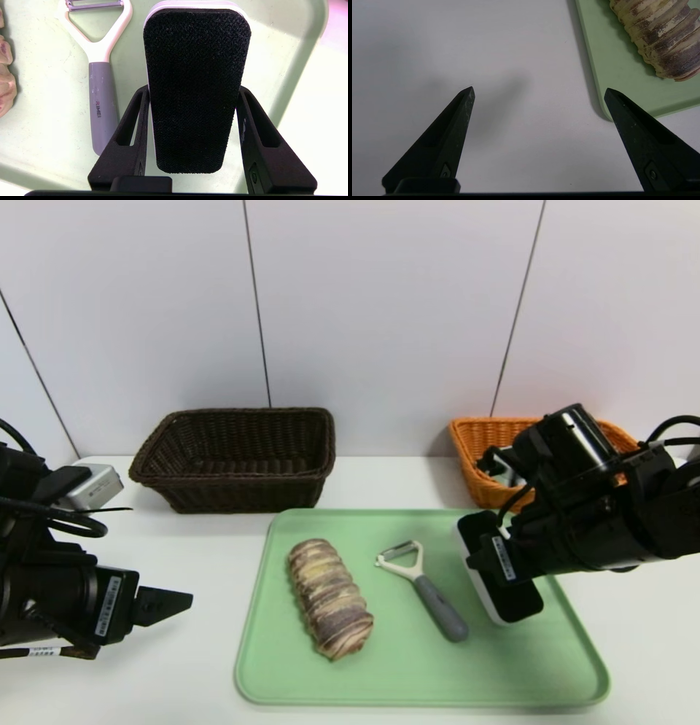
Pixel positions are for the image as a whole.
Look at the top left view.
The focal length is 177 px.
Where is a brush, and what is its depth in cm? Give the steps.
Pixel: (194, 90)
Edge pixels: (148, 86), (239, 86)
Apparent size = 239 − 148 = 91 px
True size ≈ 5.4 cm
Depth = focal length × true size / apparent size = 177 × 5.4 / 91 = 10.5 cm
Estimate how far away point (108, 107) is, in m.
0.153
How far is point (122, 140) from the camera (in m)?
0.093
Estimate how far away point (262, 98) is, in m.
0.169
